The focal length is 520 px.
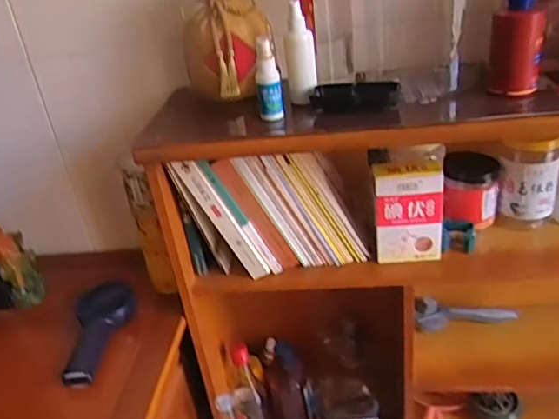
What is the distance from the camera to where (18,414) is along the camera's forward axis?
67.0 cm

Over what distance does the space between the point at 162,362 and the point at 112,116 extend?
43.2 cm

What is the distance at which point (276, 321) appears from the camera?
1.043m

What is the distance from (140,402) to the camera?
0.684 m

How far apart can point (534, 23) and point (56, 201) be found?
32.85 inches

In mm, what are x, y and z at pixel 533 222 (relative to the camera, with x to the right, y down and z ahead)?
(397, 20, 821)

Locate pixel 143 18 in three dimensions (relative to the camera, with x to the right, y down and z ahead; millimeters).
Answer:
(-213, -299, 823)

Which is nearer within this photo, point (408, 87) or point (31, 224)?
point (408, 87)

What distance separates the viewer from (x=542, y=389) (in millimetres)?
979

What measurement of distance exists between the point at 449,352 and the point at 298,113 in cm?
55.9

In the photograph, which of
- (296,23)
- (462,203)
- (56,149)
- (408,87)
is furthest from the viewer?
(56,149)

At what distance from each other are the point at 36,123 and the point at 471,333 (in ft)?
2.873

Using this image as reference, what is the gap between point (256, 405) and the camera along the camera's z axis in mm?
1003

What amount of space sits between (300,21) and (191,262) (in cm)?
38.6

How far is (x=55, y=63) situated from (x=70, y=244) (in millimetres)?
347

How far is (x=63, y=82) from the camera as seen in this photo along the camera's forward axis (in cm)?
88.6

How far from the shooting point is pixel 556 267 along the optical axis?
2.814ft

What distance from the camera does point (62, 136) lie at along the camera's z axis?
933 mm

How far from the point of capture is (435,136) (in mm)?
692

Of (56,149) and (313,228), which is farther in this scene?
(56,149)

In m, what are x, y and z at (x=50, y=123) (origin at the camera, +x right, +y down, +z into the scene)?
(-0.401, -0.152, 0.921)

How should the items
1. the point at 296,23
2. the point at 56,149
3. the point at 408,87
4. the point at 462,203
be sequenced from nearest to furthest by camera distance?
the point at 296,23
the point at 408,87
the point at 462,203
the point at 56,149

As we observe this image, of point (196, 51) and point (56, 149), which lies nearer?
point (196, 51)
